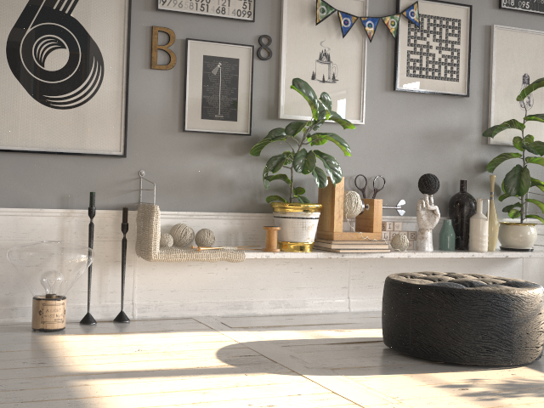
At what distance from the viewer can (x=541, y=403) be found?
2.77m

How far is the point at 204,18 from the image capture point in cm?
427

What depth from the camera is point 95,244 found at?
405cm

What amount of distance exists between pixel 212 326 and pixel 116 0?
6.02ft

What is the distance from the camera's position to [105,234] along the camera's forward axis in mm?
4069

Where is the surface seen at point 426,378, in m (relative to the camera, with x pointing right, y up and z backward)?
(0.61, -0.70, -3.06)

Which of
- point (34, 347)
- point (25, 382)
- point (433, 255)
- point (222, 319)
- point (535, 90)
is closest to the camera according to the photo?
point (25, 382)

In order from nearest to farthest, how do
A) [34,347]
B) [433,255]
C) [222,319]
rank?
[34,347] < [222,319] < [433,255]

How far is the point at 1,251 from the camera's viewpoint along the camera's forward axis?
3837 millimetres

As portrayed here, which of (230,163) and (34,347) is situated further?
(230,163)

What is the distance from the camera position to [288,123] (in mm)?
4520

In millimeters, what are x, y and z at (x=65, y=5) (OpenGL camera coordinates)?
(-1099, 1054, -3917)

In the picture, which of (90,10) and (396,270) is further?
(396,270)

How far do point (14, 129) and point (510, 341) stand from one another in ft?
8.53

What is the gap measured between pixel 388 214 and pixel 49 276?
7.31 feet

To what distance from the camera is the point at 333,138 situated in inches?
164

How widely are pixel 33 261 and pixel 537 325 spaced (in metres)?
2.29

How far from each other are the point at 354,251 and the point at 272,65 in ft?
3.91

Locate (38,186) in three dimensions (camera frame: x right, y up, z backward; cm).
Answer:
(-123, 9, -391)

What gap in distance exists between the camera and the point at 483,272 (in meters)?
5.16

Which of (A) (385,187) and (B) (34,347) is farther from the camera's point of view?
(A) (385,187)

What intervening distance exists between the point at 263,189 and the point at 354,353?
4.33ft

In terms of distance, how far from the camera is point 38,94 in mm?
3873
